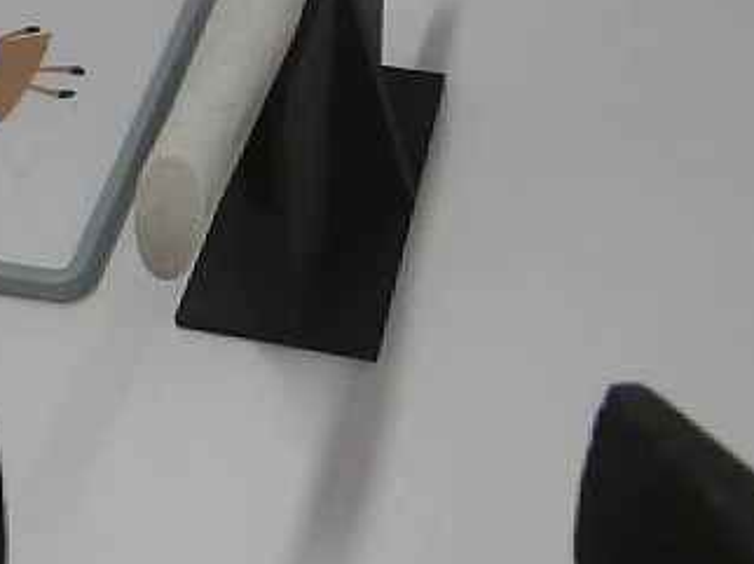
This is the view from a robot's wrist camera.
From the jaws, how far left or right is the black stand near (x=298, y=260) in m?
Right 0.005 m.
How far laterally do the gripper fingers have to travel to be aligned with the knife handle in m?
Left 0.021 m.
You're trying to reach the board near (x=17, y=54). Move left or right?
Left.
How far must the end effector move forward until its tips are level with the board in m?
0.416 m.
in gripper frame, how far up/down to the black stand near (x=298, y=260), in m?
Down 0.093 m.
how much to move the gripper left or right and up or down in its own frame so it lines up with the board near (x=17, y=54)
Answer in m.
Left 0.119 m, down 0.063 m.
